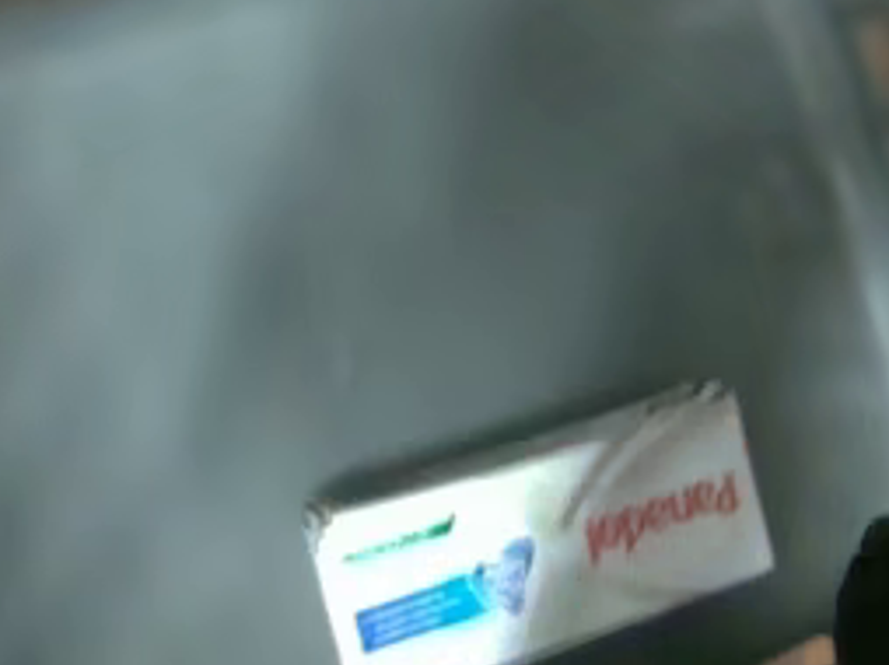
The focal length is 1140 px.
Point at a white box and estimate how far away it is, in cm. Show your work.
Location: (575, 530)
Edges: (329, 619), (755, 481)
Span in the image = √((755 − 329)² + (619 − 481)²) = 448 px
Physical span ≈ 12.8 cm
Depth = focal length × physical span ÷ span in the image = 1140 × 12.8 ÷ 448 = 32.6 cm
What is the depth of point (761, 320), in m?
0.35
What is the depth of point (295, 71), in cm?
32.3
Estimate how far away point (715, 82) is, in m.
0.35
